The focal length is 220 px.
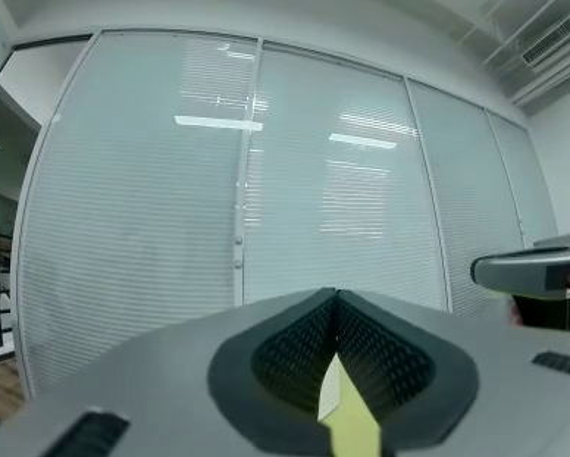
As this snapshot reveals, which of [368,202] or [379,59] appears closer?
[368,202]

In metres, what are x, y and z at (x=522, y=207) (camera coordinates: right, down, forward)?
(2.163, -0.078, 1.328)

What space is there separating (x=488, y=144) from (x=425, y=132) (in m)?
0.88

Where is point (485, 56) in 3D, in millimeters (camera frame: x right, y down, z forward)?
(2603, -2234, 1586)

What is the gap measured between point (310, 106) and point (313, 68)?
311 mm

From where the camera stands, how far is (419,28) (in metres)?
1.44

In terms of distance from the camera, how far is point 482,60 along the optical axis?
165.0 centimetres

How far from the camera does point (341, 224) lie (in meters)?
1.03

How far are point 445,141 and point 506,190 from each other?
0.83 metres

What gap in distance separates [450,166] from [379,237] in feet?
2.67

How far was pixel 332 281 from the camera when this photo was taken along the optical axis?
99.3 cm

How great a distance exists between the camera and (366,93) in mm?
1165

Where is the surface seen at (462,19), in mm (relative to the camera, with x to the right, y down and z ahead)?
(1919, -2340, 1270)

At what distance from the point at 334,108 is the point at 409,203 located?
0.70m

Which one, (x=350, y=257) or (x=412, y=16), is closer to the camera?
(x=350, y=257)

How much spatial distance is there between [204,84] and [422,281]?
155.1 centimetres

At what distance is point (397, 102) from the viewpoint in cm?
120.5

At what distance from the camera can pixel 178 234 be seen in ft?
2.96

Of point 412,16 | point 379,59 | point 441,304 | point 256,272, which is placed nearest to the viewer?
point 256,272

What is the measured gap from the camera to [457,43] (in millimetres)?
1573

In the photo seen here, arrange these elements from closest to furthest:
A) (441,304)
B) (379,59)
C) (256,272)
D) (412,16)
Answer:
(256,272) → (441,304) → (379,59) → (412,16)

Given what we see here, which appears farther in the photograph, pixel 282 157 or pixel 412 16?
pixel 412 16

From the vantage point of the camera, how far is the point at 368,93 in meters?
1.17
